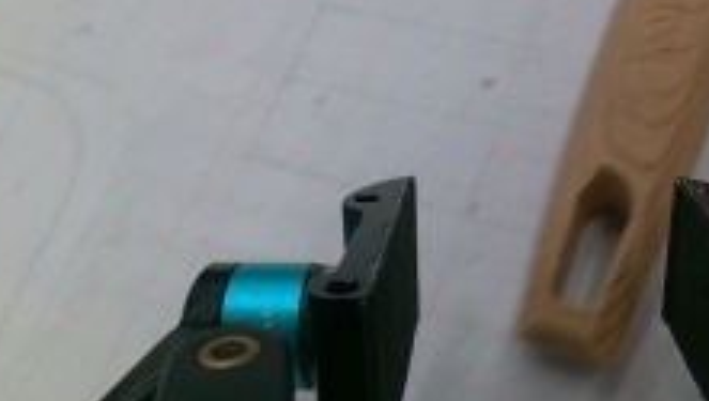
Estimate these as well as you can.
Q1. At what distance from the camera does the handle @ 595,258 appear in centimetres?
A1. about 11.6 centimetres

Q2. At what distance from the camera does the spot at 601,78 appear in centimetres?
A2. about 11.9 centimetres

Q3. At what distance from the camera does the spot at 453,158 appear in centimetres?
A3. about 13.3 centimetres

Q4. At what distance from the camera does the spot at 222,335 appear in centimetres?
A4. about 7.5 centimetres

